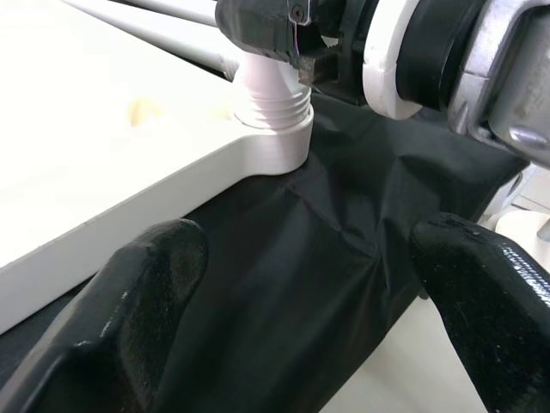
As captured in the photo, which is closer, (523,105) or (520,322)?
(520,322)

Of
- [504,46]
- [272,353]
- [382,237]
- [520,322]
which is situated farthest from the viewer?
[382,237]

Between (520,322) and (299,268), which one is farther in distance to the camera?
(299,268)

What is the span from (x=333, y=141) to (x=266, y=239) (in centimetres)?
10.3

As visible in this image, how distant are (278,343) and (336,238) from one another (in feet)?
0.21

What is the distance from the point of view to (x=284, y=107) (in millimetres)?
202

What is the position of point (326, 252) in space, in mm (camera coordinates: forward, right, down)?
(182, 25, 24)

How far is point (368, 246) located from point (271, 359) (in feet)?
0.28

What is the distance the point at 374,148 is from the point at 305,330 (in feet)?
0.46

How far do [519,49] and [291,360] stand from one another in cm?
14.0

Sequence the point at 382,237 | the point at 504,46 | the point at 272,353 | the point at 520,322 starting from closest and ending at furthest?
the point at 520,322 → the point at 504,46 → the point at 272,353 → the point at 382,237

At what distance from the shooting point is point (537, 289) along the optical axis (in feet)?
0.20

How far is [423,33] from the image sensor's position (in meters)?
0.10

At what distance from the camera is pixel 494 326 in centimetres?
6.5

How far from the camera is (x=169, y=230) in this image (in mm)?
87

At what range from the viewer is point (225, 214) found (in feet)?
0.63

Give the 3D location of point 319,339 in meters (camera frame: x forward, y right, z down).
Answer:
(0.167, 0.020, 0.064)

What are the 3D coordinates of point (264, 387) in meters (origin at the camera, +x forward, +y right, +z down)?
(0.142, -0.006, 0.074)

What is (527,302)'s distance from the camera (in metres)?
0.06

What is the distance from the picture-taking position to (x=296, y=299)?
0.16m

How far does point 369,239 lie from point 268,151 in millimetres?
80

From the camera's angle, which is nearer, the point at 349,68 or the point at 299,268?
the point at 349,68

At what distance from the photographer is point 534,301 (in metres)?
0.06
